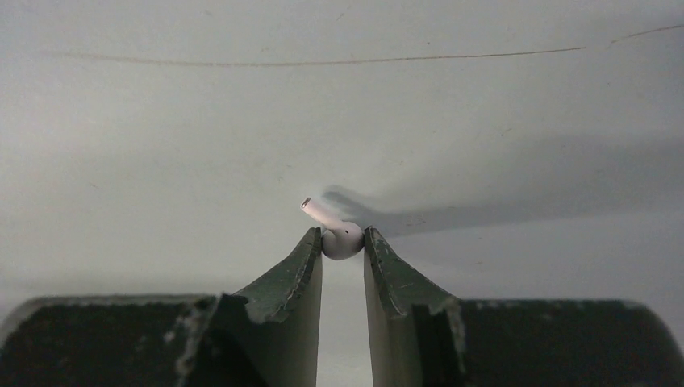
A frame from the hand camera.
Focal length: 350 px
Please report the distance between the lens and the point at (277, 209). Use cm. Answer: It's about 14.9 cm away.
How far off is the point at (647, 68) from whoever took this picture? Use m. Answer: 0.120 m, roughly.
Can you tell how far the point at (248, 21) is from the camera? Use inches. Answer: The camera is 4.6 in from the point at (248, 21).
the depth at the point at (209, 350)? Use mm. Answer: Estimated at 32 mm.
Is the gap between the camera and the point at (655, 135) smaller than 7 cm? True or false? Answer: False.
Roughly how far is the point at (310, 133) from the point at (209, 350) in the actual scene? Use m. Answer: Looks like 0.109 m.
